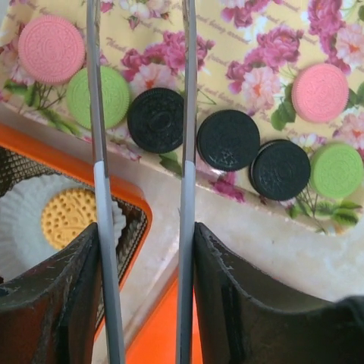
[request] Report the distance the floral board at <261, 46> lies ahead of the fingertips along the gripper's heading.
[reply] 6.1in.
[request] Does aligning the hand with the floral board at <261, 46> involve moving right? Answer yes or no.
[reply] Yes.
